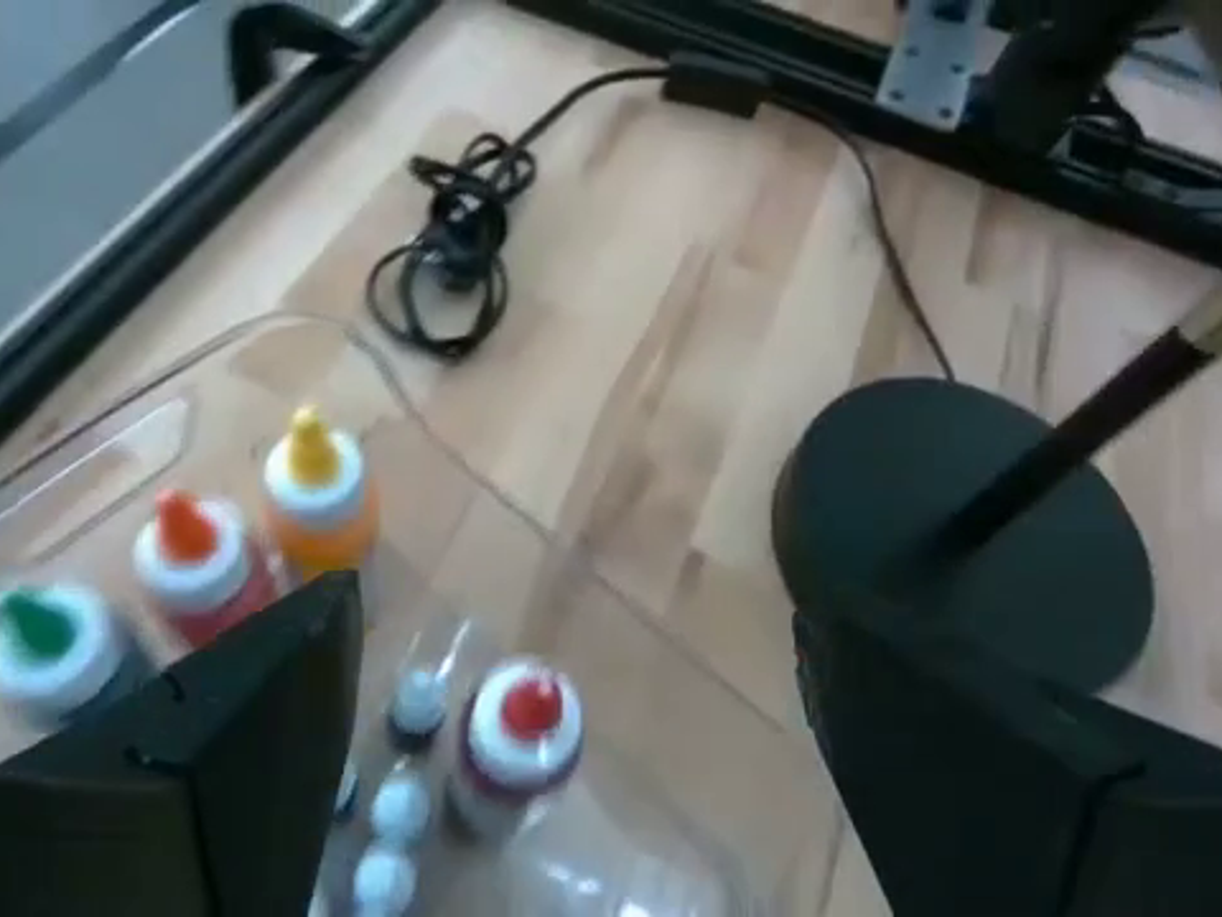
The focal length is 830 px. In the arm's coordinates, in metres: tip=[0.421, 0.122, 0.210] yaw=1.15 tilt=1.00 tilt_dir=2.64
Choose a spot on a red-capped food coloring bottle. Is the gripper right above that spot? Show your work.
Red-capped food coloring bottle: at (520, 714)
Spot straight below the gripper: (473, 894)
Gap right in the image ≈ 0.003 m
Gap up in the image ≈ 0.022 m
Image right, in the arm's axes = (cos(yaw), sin(yaw)) = (cos(1.15), sin(1.15)) = (0.408, 0.913)
Image up, in the arm's axes = (-sin(yaw), cos(yaw)) = (-0.913, 0.408)
Move = gap right × image right + gap up × image up = 0.003 × (0.408, 0.913) + 0.022 × (-0.913, 0.408) = (-0.019, 0.012) m
Goal = tip + move = (0.421, 0.122) + (-0.019, 0.012) = (0.402, 0.134) m
Distance to move = √((-0.019)² + 0.012²) = 0.022 m
Lined up (within 0.02 m)? 0.022 ≥ 0.02, so no
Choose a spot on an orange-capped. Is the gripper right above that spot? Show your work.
Orange-capped: at (187, 531)
Spot straight below the gripper: (473, 894)
Gap right in the image ≈ -0.084 m
Gap up in the image ≈ 0.062 m
Image right, in the arm's axes = (cos(yaw), sin(yaw)) = (cos(1.15), sin(1.15)) = (0.408, 0.913)
Image up, in the arm's axes = (-sin(yaw), cos(yaw)) = (-0.913, 0.408)
Move = gap right × image right + gap up × image up = -0.084 × (0.408, 0.913) + 0.062 × (-0.913, 0.408) = (-0.091, -0.051) m
Goal = tip + move = (0.421, 0.122) + (-0.091, -0.051) = (0.330, 0.071) m
Distance to move = √((-0.091)² + (-0.051)²) = 0.104 m
Lined up (within 0.02 m)? 0.104 ≥ 0.02, so no
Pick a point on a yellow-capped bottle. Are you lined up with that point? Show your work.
Yellow-capped bottle: at (316, 480)
Spot straight below the gripper: (473, 894)
Gap right in the image ≈ -0.055 m
Gap up in the image ≈ 0.084 m
Image right, in the arm's axes = (cos(yaw), sin(yaw)) = (cos(1.15), sin(1.15)) = (0.408, 0.913)
Image up, in the arm's axes = (-sin(yaw), cos(yaw)) = (-0.913, 0.408)
Move = gap right × image right + gap up × image up = -0.055 × (0.408, 0.913) + 0.084 × (-0.913, 0.408) = (-0.099, -0.016) m
Goal = tip + move = (0.421, 0.122) + (-0.099, -0.016) = (0.322, 0.106) m
Distance to move = √((-0.099)² + (-0.016)²) = 0.100 m
Lined up (within 0.02 m)? 0.100 ≥ 0.02, so no
